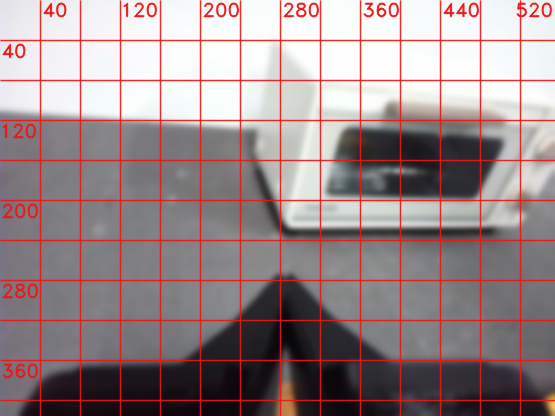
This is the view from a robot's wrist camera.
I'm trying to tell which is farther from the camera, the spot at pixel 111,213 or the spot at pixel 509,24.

The spot at pixel 509,24.

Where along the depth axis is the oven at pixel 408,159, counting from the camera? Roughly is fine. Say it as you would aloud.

Eighteen inches.

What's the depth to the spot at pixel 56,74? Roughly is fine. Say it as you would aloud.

Twenty-six inches.

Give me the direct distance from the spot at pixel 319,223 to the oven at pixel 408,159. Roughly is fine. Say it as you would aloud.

Five inches.

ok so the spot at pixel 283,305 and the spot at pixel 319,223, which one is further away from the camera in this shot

The spot at pixel 319,223.

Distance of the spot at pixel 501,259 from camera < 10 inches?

No.

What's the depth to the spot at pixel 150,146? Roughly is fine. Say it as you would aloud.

Twenty-six inches.

